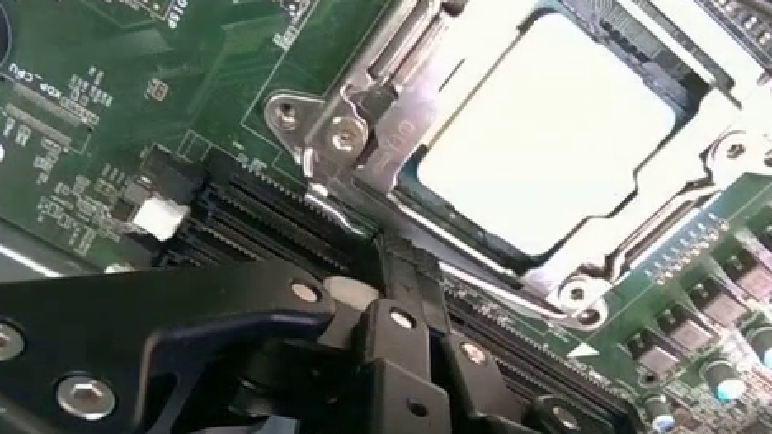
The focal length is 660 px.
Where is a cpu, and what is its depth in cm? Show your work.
Pixel: (546, 122)
Opposite edges: (481, 227), (621, 60)
Size in the image = √((621 − 481)² + (227 − 60)²) = 218 px
Physical size ≈ 4.4 cm
Depth = focal length × physical size ÷ size in the image = 660 × 4.4 ÷ 218 = 13.3 cm
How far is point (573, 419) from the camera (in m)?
0.123
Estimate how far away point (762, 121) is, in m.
0.140
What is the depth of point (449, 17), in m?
0.125
